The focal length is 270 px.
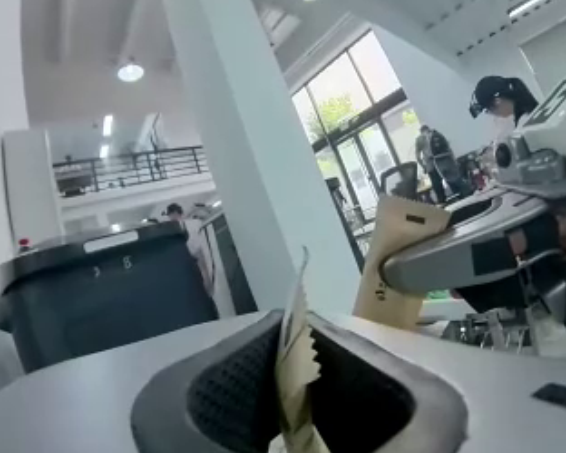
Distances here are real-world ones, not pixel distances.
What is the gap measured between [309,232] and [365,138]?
6.004 metres

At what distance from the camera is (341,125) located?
6.037 m

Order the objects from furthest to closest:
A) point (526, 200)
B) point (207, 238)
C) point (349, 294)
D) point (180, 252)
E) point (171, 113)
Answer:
point (171, 113), point (207, 238), point (180, 252), point (349, 294), point (526, 200)

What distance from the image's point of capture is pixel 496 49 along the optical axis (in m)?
3.451

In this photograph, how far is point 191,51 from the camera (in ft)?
2.317

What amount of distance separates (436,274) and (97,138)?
660.9 centimetres

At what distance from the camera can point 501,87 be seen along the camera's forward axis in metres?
0.985

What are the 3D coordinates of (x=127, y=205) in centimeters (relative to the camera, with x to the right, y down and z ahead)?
(-307.9, -33.6, 504.2)

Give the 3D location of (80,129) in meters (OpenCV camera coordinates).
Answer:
(-4.269, -1.879, 4.734)

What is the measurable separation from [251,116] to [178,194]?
5.565 meters

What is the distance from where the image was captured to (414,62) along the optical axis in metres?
4.434

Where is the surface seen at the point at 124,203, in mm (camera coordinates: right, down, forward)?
(-3144, -368, 5007)

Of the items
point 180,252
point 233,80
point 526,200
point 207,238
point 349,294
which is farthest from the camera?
point 207,238

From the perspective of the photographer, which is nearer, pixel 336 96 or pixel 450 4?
pixel 450 4

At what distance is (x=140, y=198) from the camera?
206.06 inches

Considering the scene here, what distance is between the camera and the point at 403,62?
15.045 ft

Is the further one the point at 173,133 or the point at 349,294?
the point at 173,133

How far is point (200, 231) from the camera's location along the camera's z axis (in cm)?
129.0

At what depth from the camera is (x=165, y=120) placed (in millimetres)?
5685

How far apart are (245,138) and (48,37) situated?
5.267m

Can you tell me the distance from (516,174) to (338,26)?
238.44 inches

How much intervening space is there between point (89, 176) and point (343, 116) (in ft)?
18.828
